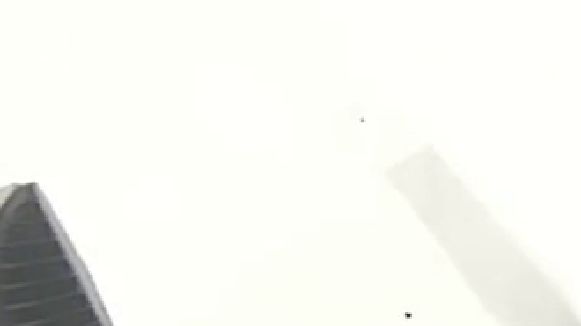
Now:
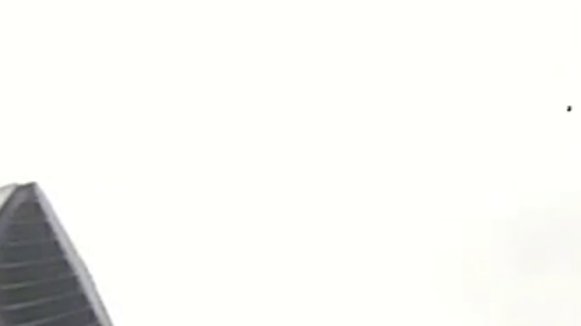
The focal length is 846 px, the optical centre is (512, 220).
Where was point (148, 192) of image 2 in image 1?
out of view
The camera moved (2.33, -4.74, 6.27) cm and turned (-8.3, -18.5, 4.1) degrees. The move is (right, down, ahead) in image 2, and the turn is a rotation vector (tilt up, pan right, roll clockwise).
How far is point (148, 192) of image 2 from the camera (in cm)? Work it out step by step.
Match in image 1: out of view, so can't triangulate
Depth by eye ~ 28.7 cm
